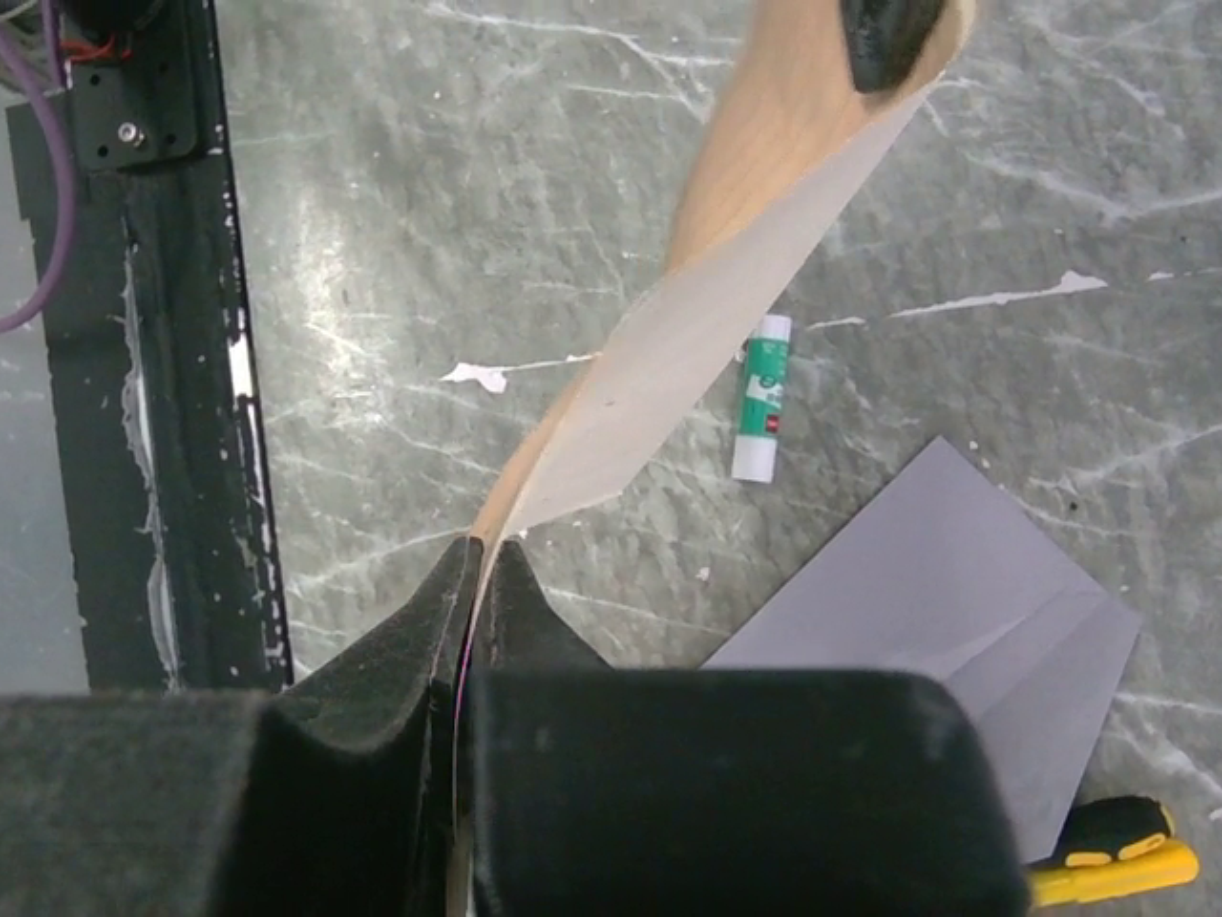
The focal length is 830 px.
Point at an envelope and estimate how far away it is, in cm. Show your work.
Position in the image: (940, 593)
Endpoints: (821, 550), (1102, 720)
Span in the image = √((1102 − 821)² + (720 − 550)²) = 328 px
Physical span ≈ 15.2 cm
Depth = focal length × physical span ÷ span in the image = 830 × 15.2 ÷ 328 = 38.5 cm
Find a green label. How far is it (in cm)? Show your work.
Position in the image: (755, 419)
Endpoints: (759, 434), (768, 341)
Span in the image = √((768 − 759)² + (434 − 341)²) = 93 px
Physical span ≈ 4.5 cm
Depth = focal length × physical span ÷ span in the image = 830 × 4.5 ÷ 93 = 40.2 cm
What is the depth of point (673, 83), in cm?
42.4
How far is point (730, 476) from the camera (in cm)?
42.0
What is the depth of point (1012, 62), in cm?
40.3
